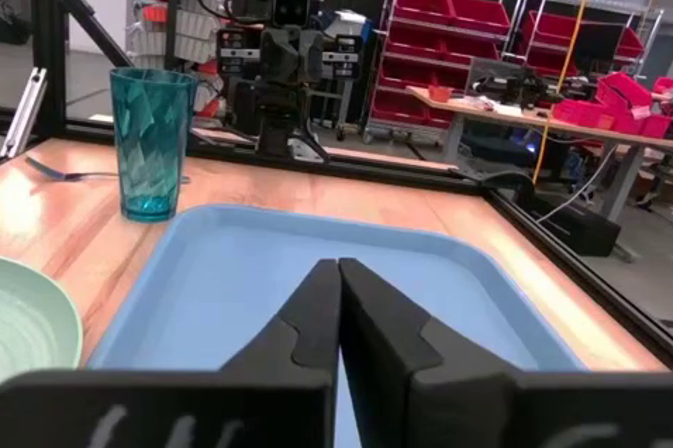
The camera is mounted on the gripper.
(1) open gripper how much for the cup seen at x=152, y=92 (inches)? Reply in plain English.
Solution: It's about 2.8 in across.
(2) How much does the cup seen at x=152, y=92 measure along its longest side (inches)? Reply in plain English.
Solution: About 6.4 in.
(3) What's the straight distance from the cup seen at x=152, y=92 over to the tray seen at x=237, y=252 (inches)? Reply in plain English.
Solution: It comes to 7.0 in.
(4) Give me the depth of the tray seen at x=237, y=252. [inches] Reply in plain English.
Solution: That's 18.2 in.
